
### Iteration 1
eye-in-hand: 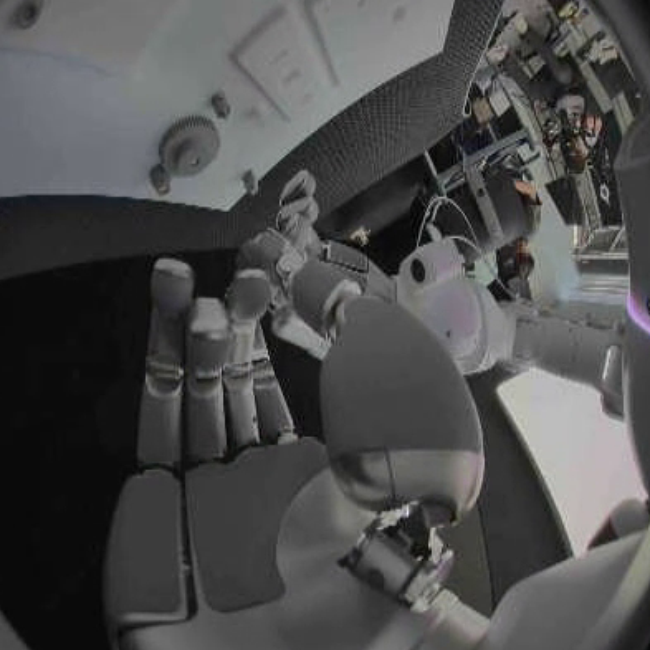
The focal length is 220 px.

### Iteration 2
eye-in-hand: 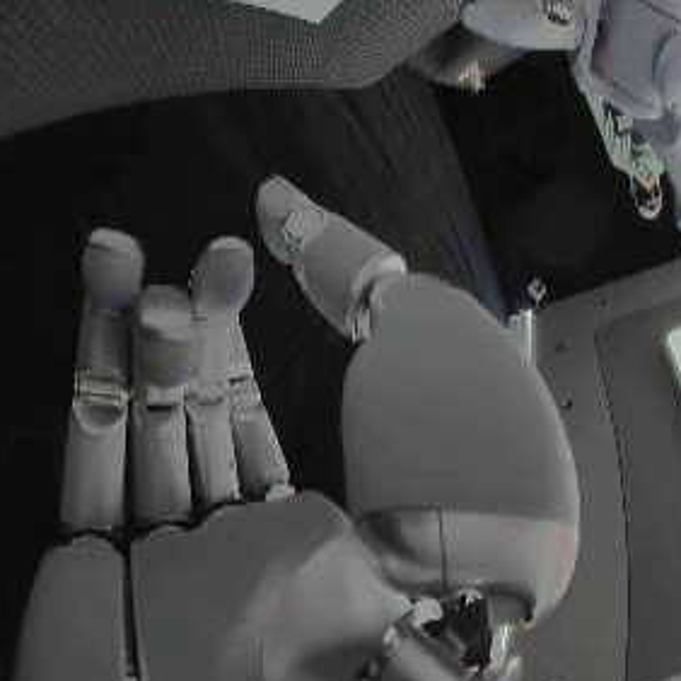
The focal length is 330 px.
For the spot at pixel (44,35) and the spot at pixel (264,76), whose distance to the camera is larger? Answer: The spot at pixel (264,76)
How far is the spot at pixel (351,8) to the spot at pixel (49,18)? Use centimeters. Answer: About 35.6 cm
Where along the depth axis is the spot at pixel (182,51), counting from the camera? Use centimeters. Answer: About 22.6 cm
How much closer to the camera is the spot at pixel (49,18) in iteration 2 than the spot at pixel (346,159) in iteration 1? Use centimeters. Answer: 31.3 cm
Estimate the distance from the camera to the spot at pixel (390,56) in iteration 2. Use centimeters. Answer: About 61.0 cm
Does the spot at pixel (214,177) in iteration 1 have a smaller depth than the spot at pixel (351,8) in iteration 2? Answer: Yes
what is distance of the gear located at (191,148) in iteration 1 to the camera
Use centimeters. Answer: About 15.3 cm
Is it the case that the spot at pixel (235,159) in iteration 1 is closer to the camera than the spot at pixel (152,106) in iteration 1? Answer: No
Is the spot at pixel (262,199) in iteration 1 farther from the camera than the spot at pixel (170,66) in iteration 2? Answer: Yes
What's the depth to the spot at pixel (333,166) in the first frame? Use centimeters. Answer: About 41.2 cm
